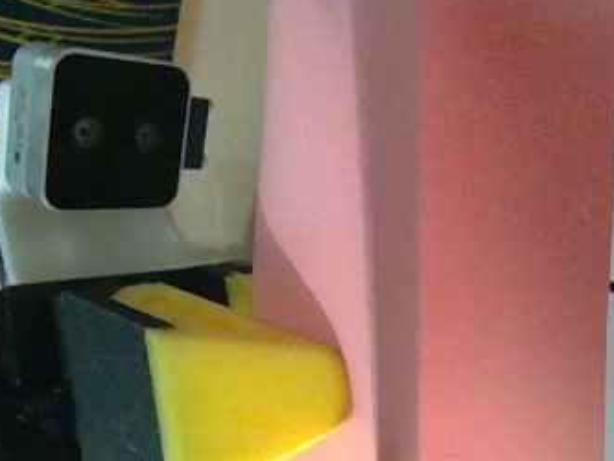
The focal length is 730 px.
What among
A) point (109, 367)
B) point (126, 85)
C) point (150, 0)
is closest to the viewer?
point (109, 367)

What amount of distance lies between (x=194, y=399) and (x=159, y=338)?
14 mm

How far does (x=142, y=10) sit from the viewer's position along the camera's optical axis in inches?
27.42

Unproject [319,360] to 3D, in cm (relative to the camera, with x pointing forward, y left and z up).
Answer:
(14.4, -0.3, -2.6)

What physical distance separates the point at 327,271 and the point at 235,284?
5.2 cm

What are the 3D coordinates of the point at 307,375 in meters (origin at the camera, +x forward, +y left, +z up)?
(0.143, 0.000, -0.028)

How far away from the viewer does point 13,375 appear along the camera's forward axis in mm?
180

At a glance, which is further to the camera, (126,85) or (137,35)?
(137,35)

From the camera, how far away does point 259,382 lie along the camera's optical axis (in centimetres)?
14.2

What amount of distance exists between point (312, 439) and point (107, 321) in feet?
0.16

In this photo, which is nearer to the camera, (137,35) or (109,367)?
(109,367)

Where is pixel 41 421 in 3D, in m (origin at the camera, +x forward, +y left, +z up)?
(0.180, 0.064, -0.046)

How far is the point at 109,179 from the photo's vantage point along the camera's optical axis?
20.5 cm

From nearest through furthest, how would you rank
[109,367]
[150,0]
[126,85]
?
[109,367] → [126,85] → [150,0]

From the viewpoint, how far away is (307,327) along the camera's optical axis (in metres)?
0.15

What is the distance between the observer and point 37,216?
203mm

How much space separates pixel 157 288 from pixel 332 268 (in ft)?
0.18

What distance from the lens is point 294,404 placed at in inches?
5.62

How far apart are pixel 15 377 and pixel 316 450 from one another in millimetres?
80

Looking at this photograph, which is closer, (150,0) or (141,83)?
(141,83)

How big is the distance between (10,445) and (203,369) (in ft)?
0.21

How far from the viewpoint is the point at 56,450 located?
18.2 cm

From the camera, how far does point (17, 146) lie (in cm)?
19.8
